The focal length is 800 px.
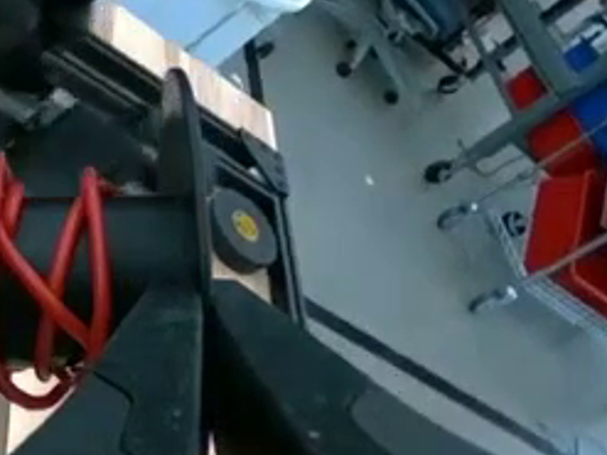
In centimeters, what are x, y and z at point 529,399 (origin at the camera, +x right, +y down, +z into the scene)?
(77.9, 61.0, 314.2)

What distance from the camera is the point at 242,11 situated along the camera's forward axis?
179.8 centimetres

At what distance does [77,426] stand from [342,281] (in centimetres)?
252.9

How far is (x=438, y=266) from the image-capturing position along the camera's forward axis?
3234mm

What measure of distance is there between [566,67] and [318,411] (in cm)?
373.7

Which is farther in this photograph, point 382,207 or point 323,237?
point 382,207

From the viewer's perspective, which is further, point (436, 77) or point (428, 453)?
point (436, 77)

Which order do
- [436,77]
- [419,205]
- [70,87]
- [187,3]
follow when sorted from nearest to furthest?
[70,87], [187,3], [419,205], [436,77]

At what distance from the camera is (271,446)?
0.241 feet

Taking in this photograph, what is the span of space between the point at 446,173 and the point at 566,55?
28.09 inches

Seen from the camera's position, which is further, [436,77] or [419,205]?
[436,77]

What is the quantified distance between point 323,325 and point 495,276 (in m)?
1.41

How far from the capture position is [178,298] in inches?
3.77

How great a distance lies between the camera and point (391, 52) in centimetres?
395.4

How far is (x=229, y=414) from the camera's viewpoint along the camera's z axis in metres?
0.09

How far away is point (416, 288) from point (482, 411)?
450 mm

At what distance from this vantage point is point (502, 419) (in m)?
2.88

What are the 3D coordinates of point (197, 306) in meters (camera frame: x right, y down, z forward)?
(-0.013, 0.009, 0.094)

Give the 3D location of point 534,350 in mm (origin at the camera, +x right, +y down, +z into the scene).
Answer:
(879, 478, 3456)

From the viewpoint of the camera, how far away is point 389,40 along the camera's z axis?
3.97m

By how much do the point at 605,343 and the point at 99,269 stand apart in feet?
14.19

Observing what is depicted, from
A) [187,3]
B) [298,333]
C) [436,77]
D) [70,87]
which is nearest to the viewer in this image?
[298,333]

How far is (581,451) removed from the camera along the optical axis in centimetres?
321.9
